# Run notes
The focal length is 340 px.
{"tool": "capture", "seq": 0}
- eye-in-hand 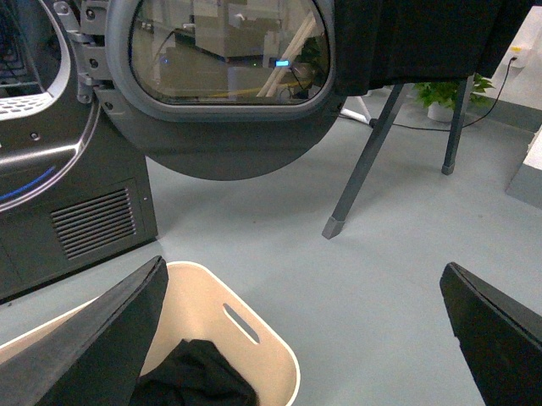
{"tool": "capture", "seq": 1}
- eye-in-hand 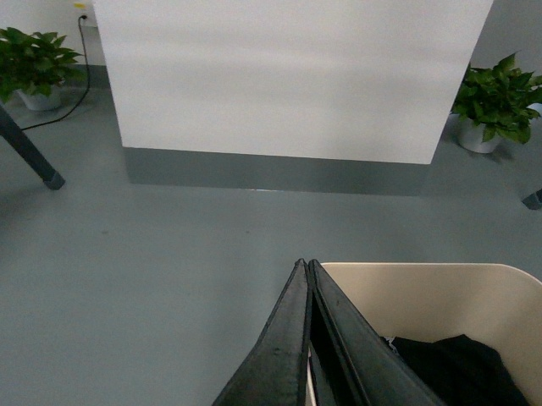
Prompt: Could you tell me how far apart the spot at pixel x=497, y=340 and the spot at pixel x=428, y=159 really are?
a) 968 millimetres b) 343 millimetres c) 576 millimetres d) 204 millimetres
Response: c

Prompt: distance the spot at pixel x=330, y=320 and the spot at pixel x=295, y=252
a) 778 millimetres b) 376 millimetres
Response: a

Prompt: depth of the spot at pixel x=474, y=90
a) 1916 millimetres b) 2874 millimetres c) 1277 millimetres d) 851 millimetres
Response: c

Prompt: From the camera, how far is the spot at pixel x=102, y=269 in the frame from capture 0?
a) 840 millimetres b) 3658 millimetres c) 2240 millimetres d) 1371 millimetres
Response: a

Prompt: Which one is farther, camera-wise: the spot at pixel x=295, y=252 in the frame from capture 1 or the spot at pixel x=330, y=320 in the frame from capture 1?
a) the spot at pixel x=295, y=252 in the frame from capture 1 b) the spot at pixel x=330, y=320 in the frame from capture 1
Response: a

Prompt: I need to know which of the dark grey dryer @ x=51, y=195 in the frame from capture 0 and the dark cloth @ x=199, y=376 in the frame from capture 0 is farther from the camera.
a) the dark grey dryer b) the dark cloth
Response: a

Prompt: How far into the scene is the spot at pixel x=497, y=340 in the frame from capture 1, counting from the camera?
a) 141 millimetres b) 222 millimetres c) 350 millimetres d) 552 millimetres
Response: d

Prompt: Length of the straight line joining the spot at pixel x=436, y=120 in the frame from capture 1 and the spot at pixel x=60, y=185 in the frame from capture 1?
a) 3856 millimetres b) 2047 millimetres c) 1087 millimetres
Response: c

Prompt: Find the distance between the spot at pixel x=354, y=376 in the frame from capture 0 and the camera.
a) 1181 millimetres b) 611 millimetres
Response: b

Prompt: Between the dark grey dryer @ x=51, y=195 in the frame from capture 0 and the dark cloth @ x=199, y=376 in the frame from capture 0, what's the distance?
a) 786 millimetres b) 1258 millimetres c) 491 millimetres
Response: c

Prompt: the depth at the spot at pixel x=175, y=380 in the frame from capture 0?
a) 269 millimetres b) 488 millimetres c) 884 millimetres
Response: b

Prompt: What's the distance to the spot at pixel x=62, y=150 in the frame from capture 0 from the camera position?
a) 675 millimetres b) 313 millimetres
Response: a

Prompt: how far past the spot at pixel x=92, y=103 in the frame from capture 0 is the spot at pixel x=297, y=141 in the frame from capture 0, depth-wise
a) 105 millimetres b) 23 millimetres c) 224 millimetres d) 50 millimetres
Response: a

